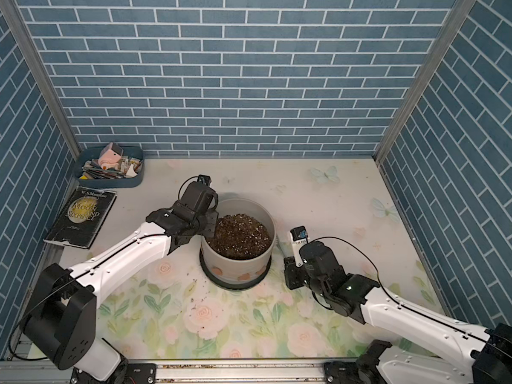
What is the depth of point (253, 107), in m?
1.087
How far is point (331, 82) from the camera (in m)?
1.024
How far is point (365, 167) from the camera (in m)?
1.224
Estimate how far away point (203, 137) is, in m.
1.191
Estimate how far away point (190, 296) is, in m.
0.886
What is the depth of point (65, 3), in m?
0.836
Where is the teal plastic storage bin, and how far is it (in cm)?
(130, 173), 111.4 cm
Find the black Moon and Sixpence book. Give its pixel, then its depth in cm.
(79, 222), 102.5 cm
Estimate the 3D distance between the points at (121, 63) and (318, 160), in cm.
81.9
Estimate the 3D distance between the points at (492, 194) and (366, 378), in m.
0.532
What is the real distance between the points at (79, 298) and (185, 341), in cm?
47.6
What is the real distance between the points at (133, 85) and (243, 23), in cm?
39.9
